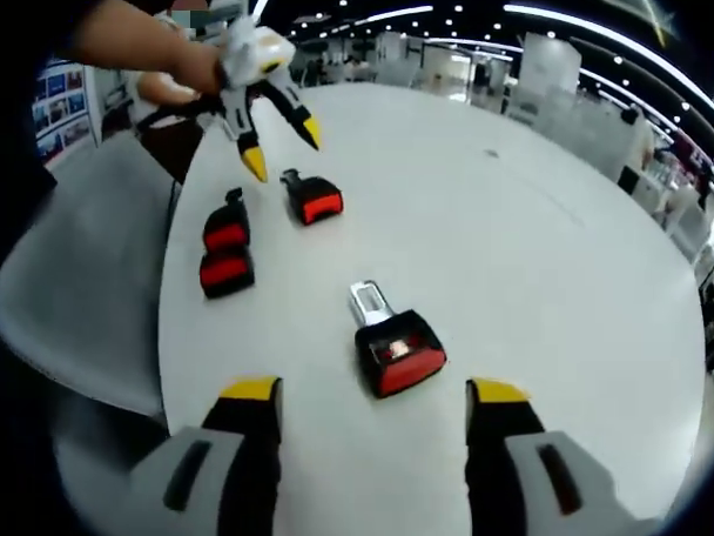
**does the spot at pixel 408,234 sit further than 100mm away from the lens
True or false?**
true

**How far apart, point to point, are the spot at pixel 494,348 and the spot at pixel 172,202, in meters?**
roughly 0.508m

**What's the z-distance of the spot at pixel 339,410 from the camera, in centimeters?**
roughly 14.2cm

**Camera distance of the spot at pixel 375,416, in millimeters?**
roughly 139mm

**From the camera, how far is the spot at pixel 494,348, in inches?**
roughly 6.5in

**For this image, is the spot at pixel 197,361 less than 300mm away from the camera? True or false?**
true

